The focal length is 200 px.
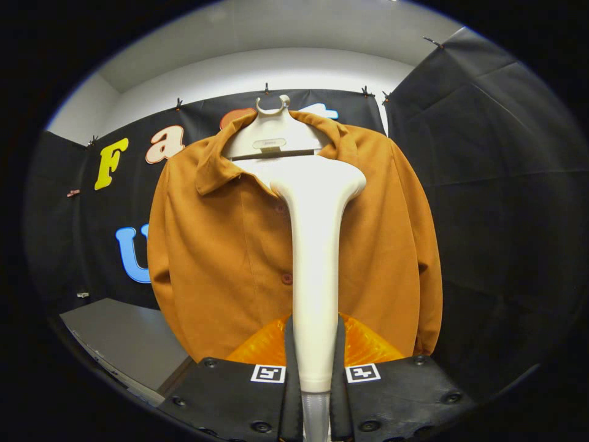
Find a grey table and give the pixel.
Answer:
[121, 338]

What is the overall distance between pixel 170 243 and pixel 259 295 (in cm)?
15.3

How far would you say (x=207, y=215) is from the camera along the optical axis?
0.248 m

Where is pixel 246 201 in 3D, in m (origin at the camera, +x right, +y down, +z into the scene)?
(-0.061, -0.028, 0.248)

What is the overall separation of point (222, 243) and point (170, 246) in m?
0.088

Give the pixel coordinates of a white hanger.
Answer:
[272, 131]

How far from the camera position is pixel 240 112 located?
85.0 cm

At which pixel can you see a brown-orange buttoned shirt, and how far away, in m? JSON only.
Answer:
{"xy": [227, 258], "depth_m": 0.236}

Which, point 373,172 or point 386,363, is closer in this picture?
point 386,363

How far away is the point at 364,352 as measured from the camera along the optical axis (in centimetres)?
7.5

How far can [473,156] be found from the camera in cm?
39.8

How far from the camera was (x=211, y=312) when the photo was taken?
8.77 inches

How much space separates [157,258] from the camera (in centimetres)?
24.4

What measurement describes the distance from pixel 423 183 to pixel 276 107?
2.692ft

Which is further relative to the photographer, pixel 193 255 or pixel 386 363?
pixel 193 255

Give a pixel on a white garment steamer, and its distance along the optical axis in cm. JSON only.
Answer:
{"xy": [316, 258], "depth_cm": 12.3}

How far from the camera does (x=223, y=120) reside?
0.837 meters

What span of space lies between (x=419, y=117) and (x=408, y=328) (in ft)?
3.057

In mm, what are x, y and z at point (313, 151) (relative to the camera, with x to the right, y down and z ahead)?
(25, -113, 269)

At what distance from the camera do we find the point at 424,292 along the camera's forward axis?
0.255 metres

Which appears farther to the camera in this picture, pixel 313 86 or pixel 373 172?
pixel 313 86
